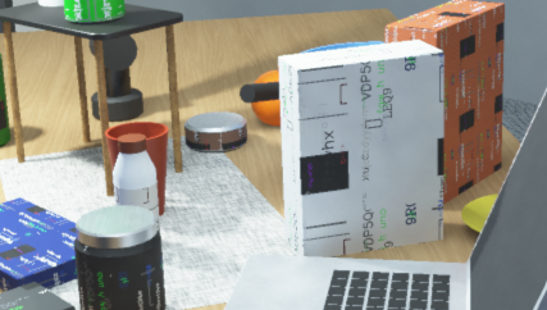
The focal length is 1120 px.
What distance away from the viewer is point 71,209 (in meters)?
1.331

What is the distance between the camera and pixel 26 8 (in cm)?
145.8

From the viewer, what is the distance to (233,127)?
1.507m

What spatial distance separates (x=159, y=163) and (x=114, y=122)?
0.412 metres

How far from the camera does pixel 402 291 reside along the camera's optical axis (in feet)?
3.506

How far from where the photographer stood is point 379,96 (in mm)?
1140

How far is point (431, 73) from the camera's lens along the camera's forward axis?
1.149 m

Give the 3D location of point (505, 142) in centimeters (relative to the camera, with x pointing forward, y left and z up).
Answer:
(151.0, -30.3, 1.6)

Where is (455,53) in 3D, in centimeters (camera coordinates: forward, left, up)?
(127.1, -20.2, 11.4)

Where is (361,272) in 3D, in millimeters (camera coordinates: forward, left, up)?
(1111, -85, -114)

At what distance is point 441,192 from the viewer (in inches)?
47.02

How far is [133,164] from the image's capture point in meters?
1.175

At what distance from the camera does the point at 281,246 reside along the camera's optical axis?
47.56 inches
